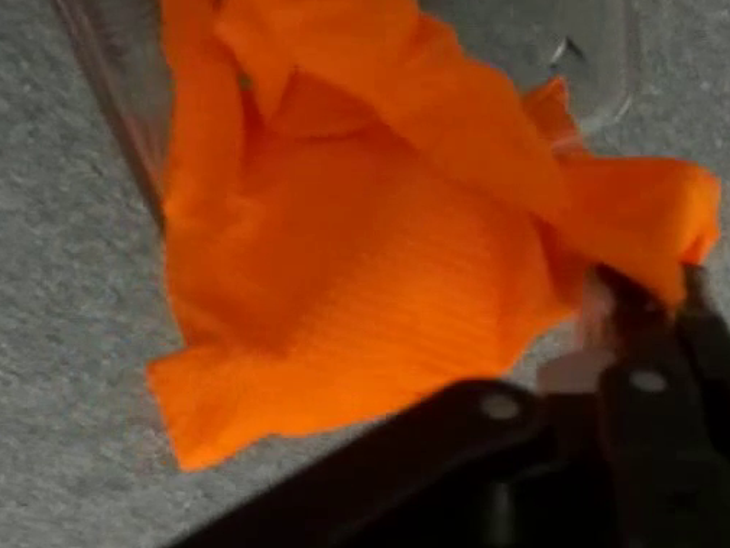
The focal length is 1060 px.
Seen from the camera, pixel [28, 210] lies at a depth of 27.9 centimeters.
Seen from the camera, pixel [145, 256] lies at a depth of 30.0 centimeters.
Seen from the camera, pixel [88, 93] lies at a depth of 26.3 centimeters.
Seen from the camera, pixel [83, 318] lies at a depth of 30.7 centimeters.
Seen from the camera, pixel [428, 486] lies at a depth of 10.6 centimeters.
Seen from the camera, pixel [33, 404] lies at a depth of 32.2 centimeters.
